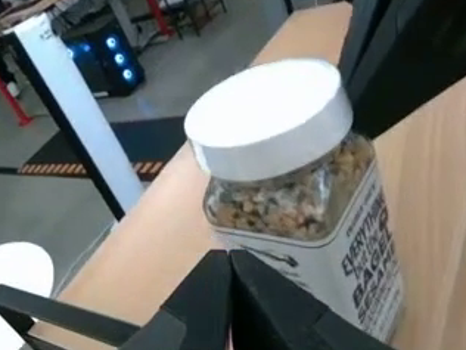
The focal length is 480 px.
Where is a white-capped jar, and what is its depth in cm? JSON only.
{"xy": [294, 200], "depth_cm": 12.8}
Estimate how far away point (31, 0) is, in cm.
338.8
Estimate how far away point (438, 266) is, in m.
0.19
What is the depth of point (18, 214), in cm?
268.9
